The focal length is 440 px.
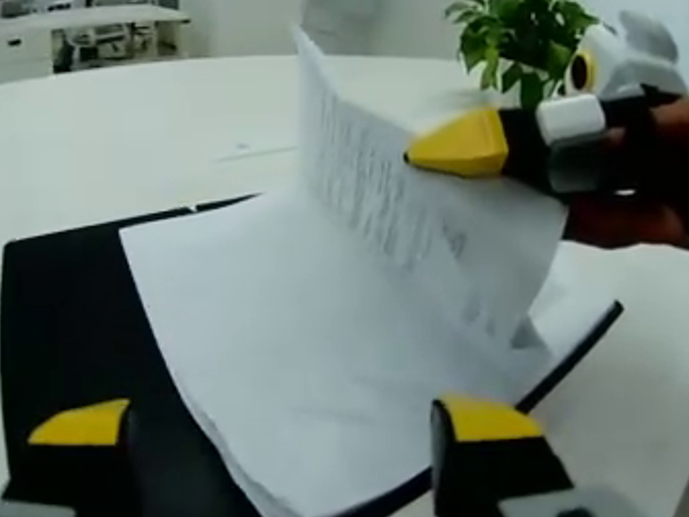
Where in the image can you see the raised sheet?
[390, 179]

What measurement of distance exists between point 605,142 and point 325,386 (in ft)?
0.68

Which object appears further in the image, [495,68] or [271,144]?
[495,68]

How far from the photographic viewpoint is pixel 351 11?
3.09 m

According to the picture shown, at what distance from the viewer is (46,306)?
0.26 metres

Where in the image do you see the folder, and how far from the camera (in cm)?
[66, 335], 24.5 cm

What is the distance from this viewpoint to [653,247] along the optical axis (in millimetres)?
493

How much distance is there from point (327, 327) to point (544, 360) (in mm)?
164

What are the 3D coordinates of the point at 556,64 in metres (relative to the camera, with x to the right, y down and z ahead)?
(0.436, -0.364, 0.724)

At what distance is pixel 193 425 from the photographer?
21.9 centimetres

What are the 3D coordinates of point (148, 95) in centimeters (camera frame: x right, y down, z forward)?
(-34.8, -29.0, 67.9)

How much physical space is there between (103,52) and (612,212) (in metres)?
5.07

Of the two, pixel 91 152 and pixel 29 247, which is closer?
pixel 29 247

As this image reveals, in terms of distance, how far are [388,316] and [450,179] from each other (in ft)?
0.43

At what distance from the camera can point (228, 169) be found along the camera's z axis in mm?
481

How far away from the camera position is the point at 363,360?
0.28 metres

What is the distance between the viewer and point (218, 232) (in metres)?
0.37

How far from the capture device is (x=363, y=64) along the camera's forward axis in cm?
115.8
